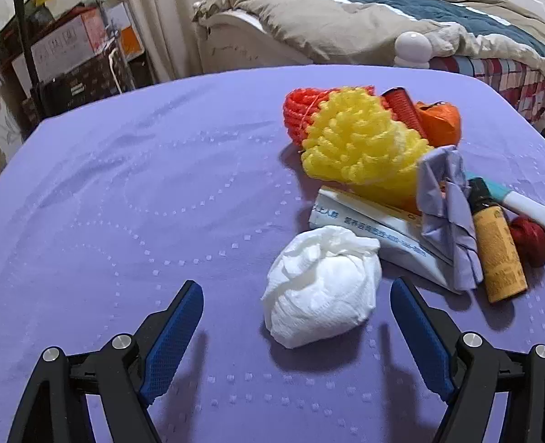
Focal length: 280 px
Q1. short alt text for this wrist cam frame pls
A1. Gripper over crumpled wad and clutter

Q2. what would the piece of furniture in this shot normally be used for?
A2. putting things on

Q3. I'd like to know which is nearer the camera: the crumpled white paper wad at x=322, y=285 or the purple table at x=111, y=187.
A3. the crumpled white paper wad

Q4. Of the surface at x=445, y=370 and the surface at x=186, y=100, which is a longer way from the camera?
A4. the surface at x=186, y=100

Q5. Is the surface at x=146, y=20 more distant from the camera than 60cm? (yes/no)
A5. yes

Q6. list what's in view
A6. A purple tabletop with a crumpled white wad, crumpled yellow, red and purple pieces, a silvery strip, a small amber and black item, some other small colorful items, and black gripper fingers.

